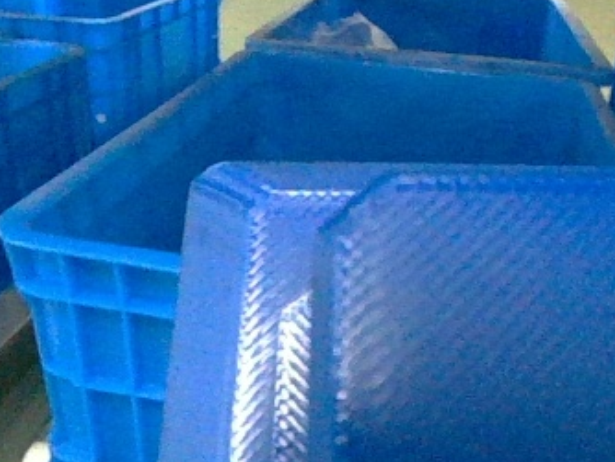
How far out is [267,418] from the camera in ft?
0.240

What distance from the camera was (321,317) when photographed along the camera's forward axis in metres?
0.074

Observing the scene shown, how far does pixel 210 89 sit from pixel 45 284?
0.297 meters

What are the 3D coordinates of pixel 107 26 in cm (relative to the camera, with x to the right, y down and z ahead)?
(-21.0, -21.6, 81.1)

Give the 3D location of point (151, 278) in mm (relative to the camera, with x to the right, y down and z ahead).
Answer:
(-67, 21, 326)

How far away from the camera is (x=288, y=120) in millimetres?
724

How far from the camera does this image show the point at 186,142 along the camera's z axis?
556 millimetres

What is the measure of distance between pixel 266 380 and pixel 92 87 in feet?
2.660

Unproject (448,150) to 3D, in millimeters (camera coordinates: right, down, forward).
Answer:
(133, -76, 699)

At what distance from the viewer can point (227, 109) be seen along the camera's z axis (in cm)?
64.3

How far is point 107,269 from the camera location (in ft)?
1.078

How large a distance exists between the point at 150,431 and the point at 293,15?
0.611m

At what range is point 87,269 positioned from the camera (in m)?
0.331

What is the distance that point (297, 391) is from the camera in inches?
2.85

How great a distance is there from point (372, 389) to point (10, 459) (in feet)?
1.412

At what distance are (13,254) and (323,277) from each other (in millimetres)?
297

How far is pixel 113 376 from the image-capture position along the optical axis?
35.8cm
